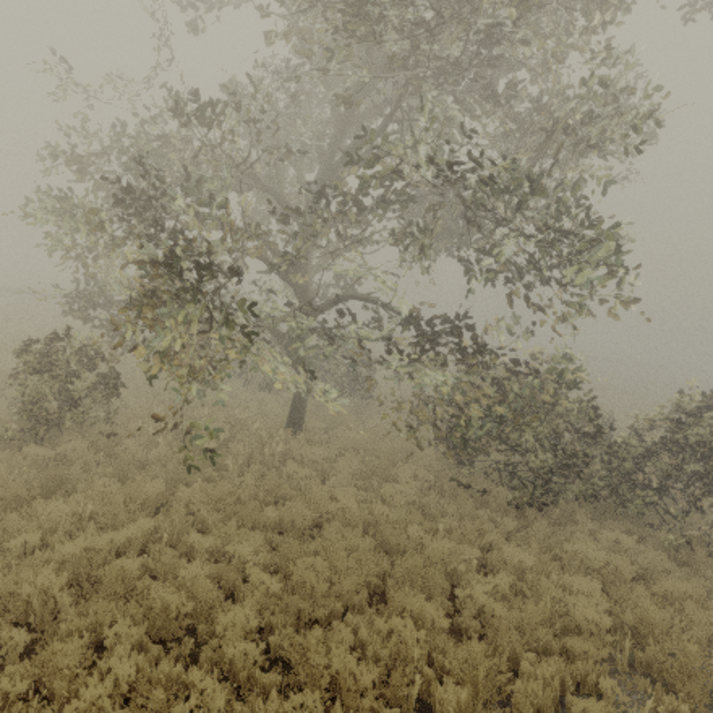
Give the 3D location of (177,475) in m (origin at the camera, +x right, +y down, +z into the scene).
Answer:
(-3.75, 2.47, 10.43)

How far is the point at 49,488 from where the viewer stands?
895 cm

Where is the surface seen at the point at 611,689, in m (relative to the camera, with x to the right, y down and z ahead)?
(3.23, 4.30, 7.24)

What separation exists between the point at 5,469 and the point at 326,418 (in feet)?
30.5

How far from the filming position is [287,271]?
12463 millimetres

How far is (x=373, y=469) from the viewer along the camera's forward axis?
1256 centimetres

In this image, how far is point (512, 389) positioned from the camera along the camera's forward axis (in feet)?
36.0

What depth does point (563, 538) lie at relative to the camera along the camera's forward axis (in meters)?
11.5

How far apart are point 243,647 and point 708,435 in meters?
10.5

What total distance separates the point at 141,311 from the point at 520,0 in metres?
7.08

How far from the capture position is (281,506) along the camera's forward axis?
9.93 meters

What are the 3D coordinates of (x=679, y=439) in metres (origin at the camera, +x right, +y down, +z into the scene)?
(6.84, 1.78, 12.12)

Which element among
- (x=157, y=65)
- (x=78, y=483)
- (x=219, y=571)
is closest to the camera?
(x=219, y=571)

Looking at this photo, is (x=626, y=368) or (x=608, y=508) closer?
(x=608, y=508)

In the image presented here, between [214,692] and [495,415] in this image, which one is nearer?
[214,692]

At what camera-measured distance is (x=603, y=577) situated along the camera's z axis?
10.1 m

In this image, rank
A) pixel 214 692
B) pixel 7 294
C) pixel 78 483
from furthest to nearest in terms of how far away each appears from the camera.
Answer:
pixel 7 294
pixel 78 483
pixel 214 692

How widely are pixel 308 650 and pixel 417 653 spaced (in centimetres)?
131

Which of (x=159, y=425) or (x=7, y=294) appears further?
(x=7, y=294)

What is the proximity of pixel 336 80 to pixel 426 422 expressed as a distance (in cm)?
1141

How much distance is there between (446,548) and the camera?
9154 mm

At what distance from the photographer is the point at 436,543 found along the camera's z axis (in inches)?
363

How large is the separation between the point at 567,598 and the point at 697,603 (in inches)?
104
